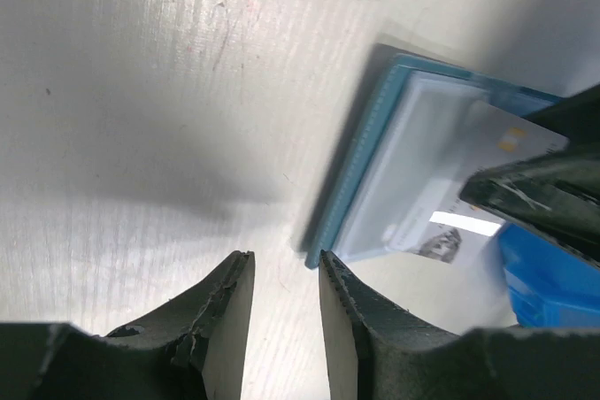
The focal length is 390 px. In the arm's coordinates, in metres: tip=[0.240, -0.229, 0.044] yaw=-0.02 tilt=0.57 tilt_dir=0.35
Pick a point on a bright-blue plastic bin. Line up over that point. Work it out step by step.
Bright-blue plastic bin: pixel (565, 294)
Spot straight below the gripper: (260, 225)
Gap right in the picture ≈ 0.188 m
Gap up in the picture ≈ -0.094 m
Picture right, in the arm's axes = (cos(yaw), sin(yaw)) = (cos(-0.02), sin(-0.02)) = (1.000, -0.020)
Picture up, in the arm's axes = (-sin(yaw), cos(yaw)) = (0.020, 1.000)
Move = gap right * picture right + gap up * picture up = 0.188 * (1.000, -0.020) + (-0.094) * (0.020, 1.000) = (0.186, -0.098) m
Goal = tip + move = (0.240, -0.229) + (0.186, -0.098) = (0.426, -0.327) m
Distance to move = sqrt(0.186^2 + (-0.098)^2) = 0.210 m
Lined up before the move (within 0.02 m)? 0.210 >= 0.02, so no
